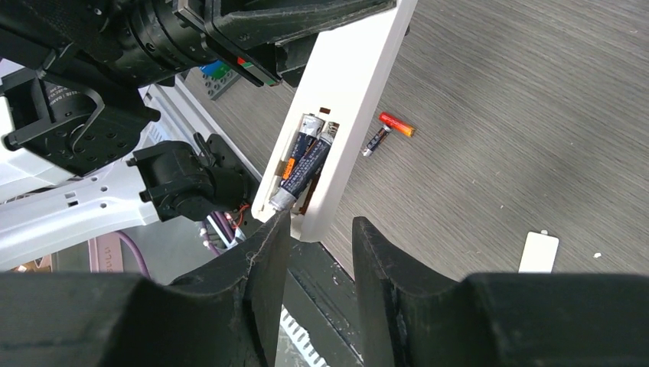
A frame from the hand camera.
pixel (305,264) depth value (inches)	16.8
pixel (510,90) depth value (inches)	12.2
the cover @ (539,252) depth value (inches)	11.5
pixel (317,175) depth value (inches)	6.1
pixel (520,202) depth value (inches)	12.0
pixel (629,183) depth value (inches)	10.4
